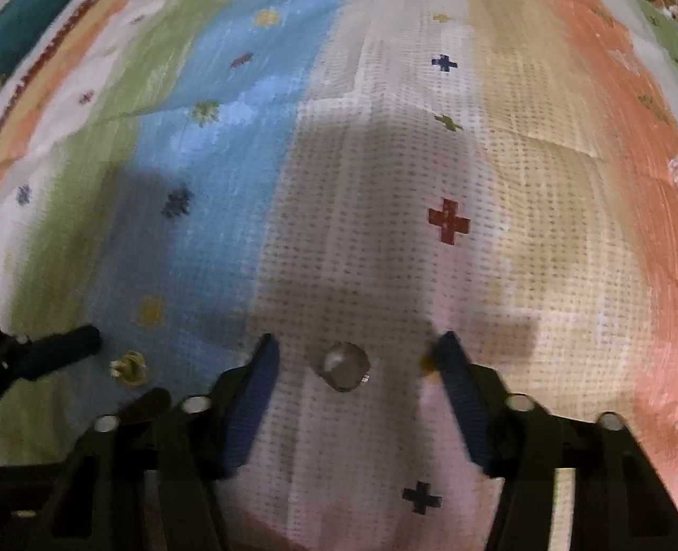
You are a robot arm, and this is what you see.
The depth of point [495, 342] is 11.9 centimeters.
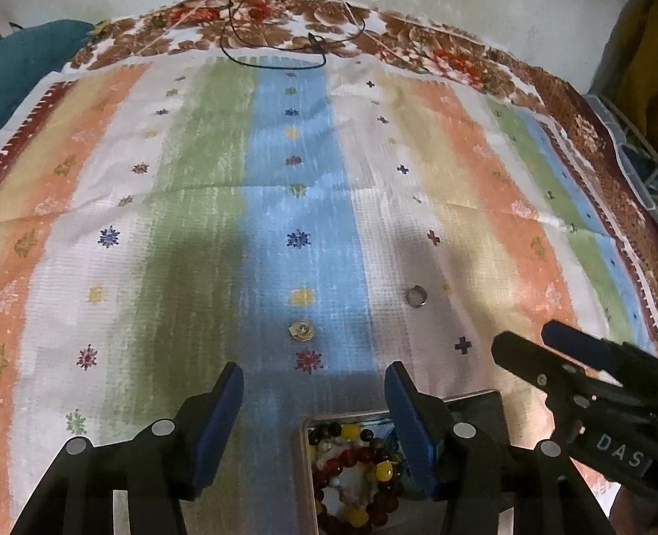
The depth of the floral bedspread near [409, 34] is 63.0 centimeters.
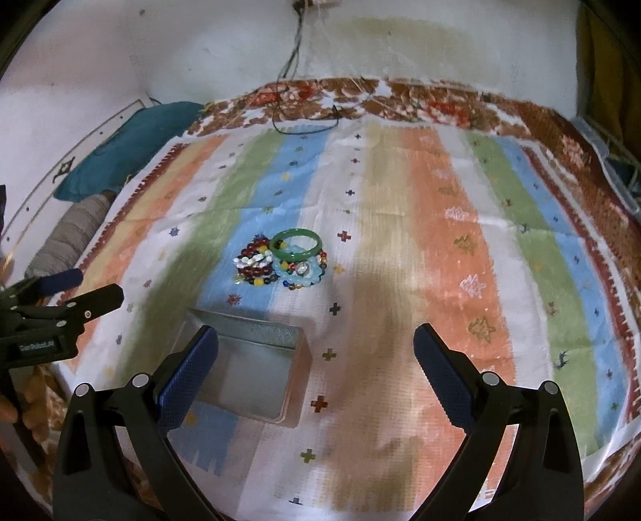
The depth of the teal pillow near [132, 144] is 62.8 centimeters.
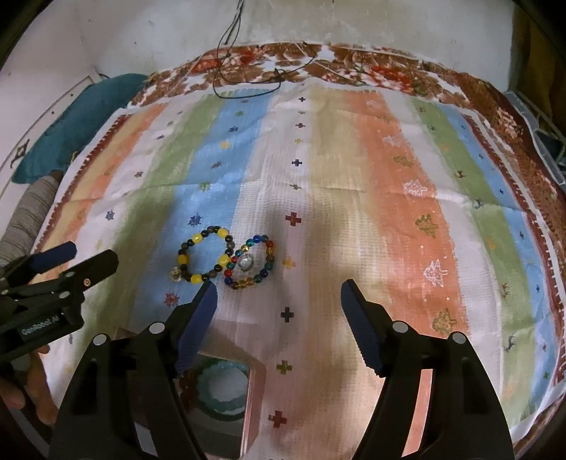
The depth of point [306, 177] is 31.0 centimeters.
